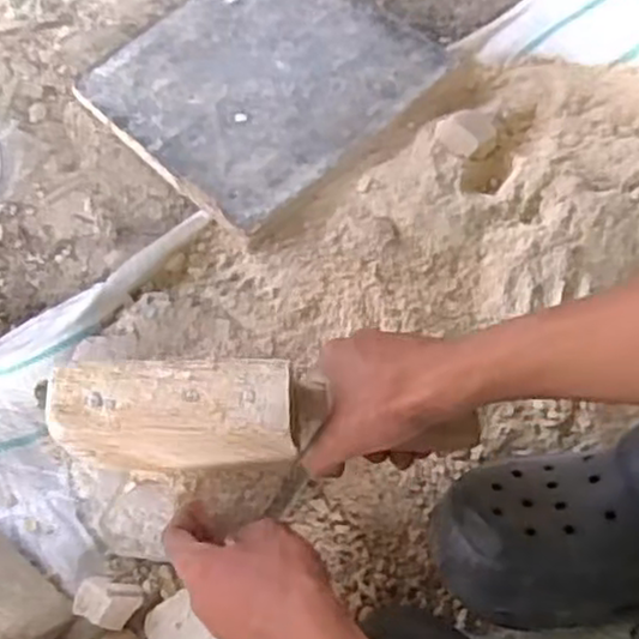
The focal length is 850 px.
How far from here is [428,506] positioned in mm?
618

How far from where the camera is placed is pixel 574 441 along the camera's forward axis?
2.054 feet

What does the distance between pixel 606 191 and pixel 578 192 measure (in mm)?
20

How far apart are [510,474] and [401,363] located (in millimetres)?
147

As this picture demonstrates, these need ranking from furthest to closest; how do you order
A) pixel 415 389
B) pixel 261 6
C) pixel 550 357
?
pixel 261 6 → pixel 415 389 → pixel 550 357

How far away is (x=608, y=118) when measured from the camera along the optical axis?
0.721 m

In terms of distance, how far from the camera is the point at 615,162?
26.72 inches

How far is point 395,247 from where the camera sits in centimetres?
67.7

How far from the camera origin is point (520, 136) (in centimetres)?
73.4

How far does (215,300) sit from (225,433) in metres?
0.216

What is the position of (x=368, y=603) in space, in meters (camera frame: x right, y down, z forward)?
(0.035, 0.201, 0.587)

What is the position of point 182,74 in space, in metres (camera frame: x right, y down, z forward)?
(-0.120, -0.212, 0.771)

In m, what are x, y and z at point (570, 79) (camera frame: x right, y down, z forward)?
(0.214, -0.203, 0.759)

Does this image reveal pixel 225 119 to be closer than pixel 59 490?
No

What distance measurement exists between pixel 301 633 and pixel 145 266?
0.375 metres

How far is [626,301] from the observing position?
0.396m

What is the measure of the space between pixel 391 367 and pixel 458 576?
146 mm

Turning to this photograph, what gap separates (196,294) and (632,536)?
37.0cm

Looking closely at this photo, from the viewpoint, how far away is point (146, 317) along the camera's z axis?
63.2 cm

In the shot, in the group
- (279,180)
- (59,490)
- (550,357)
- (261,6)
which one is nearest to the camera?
(550,357)

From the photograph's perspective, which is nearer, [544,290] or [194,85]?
[544,290]

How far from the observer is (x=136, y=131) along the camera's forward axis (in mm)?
744

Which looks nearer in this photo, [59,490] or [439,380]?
[439,380]
